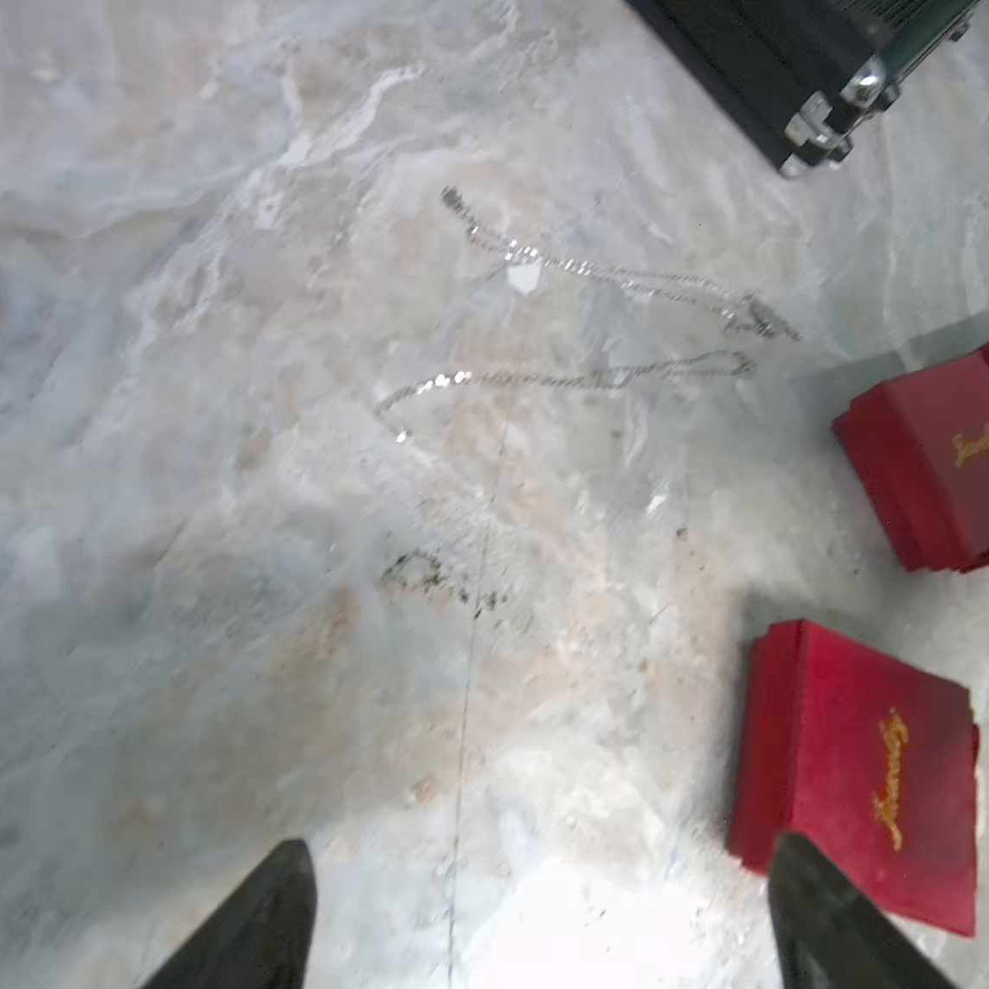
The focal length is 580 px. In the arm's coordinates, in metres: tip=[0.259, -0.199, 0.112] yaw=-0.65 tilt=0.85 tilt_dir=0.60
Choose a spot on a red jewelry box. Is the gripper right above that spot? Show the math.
Red jewelry box: at (933, 439)
Where the gripper would land: (435, 796)
Gap right in the image ≈ 0.217 m
Gap up in the image ≈ 0.137 m
Image right, in the arm's axes = (cos(yaw), sin(yaw)) = (cos(-0.65), sin(-0.65)) = (0.796, -0.605)
Image up, in the arm's axes = (-sin(yaw), cos(yaw)) = (0.605, 0.796)
Move = gap right · image right + gap up · image up = 0.217 · (0.796, -0.605) + 0.137 · (0.605, 0.796) = (0.256, -0.022) m
New position = tip + move = (0.259, -0.199) + (0.256, -0.022) = (0.515, -0.221) m
Length of the move = √(0.256² + (-0.022)²) = 0.257 m
Lined up (within 0.02 m)? 0.257 ≥ 0.02, so no
